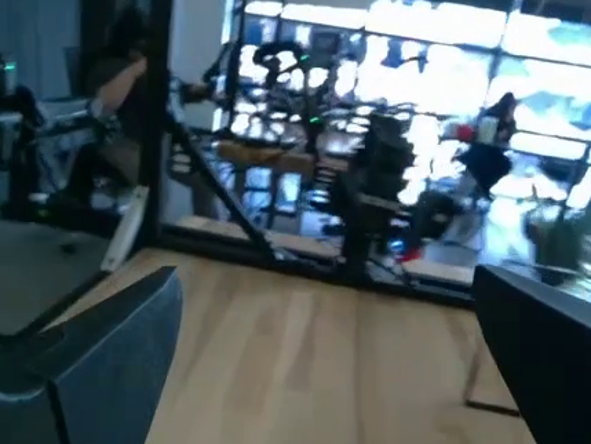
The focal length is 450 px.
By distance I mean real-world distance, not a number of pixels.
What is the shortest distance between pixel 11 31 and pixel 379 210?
2433 millimetres

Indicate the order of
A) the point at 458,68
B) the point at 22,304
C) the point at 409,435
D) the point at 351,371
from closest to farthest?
the point at 409,435 → the point at 351,371 → the point at 22,304 → the point at 458,68

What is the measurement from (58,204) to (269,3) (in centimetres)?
239.2

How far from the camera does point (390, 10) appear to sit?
110.86 inches

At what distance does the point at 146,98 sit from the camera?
68.1cm

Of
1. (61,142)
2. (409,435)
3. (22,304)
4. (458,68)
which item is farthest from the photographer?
(458,68)

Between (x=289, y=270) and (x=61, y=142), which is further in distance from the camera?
(x=61, y=142)

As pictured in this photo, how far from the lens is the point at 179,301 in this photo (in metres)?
0.105

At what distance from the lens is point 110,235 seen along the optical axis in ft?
2.505

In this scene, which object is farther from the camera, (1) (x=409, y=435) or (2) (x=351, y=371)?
(2) (x=351, y=371)

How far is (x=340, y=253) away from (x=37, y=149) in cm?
54.8

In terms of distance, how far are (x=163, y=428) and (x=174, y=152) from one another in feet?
1.483

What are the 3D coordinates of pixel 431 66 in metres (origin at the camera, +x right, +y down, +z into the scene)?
(0.898, -1.022, 2.918)

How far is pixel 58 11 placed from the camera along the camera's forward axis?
89.26 inches

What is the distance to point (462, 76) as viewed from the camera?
2.928 m

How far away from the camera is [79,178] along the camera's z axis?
6.824 ft

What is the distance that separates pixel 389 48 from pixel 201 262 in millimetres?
2582

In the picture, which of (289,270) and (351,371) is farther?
(289,270)

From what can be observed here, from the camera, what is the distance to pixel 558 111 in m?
3.084

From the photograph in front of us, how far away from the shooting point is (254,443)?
1.342 ft

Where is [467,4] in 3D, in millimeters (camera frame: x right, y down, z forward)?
(1135, -1430, 2901)

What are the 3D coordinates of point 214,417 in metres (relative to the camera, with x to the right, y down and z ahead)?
(-0.079, 0.188, 0.432)

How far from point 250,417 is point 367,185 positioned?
0.307 m
